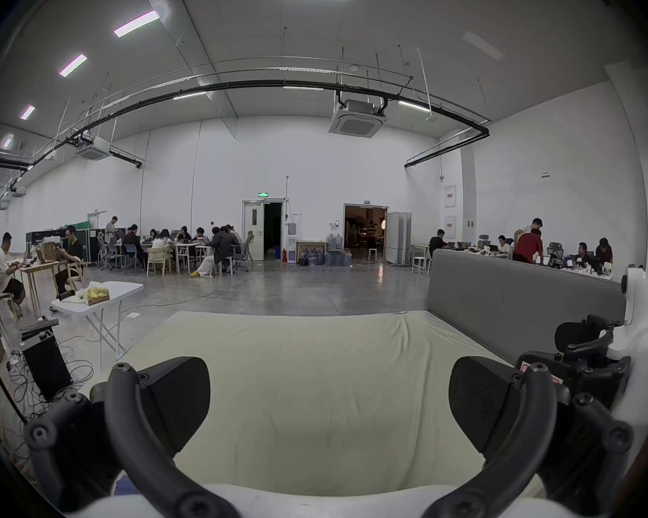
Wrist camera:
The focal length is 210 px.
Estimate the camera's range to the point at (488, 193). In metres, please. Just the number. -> 5.793
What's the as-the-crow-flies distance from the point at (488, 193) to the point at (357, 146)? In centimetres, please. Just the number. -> 507.3
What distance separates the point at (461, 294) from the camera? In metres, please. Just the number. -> 1.174
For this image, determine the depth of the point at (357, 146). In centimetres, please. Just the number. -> 695.0
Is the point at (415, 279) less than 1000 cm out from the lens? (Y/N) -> Y.
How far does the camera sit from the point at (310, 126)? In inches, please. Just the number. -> 262.1
